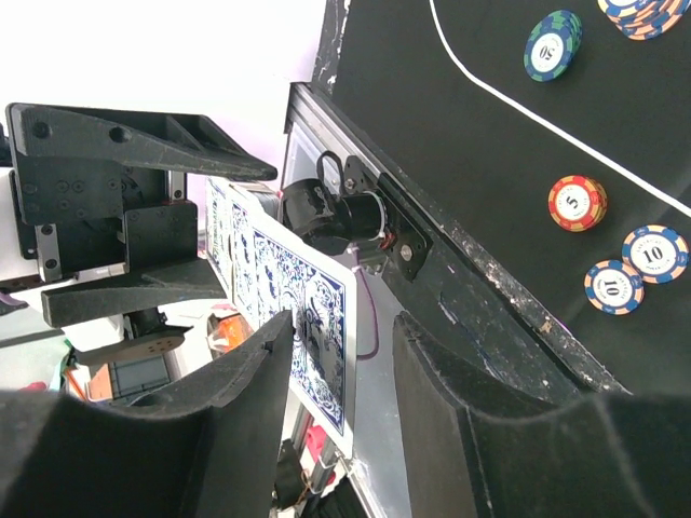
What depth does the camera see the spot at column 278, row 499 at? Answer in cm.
About 97.9 centimeters from the camera.
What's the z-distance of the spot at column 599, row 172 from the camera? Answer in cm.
It's roughly 31.1 centimeters from the lens.
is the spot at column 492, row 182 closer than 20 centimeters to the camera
no
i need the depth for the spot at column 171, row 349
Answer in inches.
About 23.3 inches from the camera.
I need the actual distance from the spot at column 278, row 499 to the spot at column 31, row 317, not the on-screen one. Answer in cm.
About 267.6 centimeters, straight-line.
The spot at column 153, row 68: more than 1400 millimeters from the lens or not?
no
